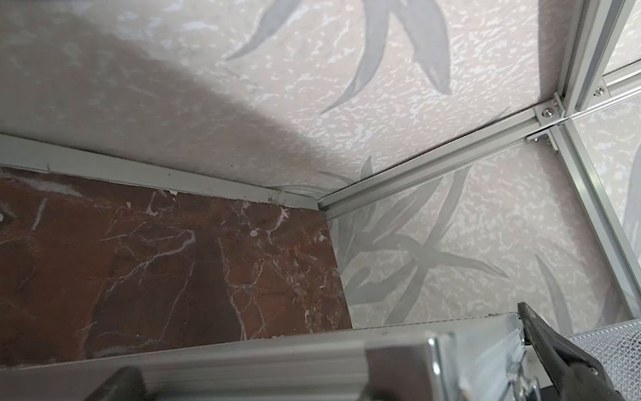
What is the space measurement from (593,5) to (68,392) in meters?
0.343

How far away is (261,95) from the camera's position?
12.67 inches

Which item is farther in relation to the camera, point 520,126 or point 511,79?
point 520,126

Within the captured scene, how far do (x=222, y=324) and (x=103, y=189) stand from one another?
0.143m

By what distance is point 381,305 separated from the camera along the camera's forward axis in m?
0.598

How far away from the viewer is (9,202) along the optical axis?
25.3 cm

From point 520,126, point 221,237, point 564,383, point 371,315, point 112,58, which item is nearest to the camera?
point 564,383

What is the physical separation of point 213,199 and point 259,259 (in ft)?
0.260

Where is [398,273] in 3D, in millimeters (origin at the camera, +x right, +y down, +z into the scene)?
(125, 105, 589)

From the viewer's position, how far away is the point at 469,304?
0.534 m

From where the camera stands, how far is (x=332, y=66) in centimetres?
30.7

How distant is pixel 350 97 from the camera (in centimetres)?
36.0

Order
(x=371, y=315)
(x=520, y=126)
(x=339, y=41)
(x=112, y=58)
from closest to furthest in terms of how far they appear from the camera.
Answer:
(x=112, y=58)
(x=339, y=41)
(x=520, y=126)
(x=371, y=315)

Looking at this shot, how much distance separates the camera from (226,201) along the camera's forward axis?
411mm

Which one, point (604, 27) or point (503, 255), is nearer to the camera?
point (604, 27)

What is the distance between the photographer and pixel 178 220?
35.3 centimetres

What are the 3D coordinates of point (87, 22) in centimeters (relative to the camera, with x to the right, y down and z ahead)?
(-12.3, -9.0, 21.7)

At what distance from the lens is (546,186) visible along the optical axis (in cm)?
49.2

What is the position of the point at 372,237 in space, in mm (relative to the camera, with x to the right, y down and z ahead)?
(87, 56, 615)

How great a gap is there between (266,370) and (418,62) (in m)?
0.308

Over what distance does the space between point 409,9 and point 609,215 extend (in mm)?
368

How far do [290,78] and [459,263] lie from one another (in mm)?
376

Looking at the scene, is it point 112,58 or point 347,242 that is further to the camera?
point 347,242
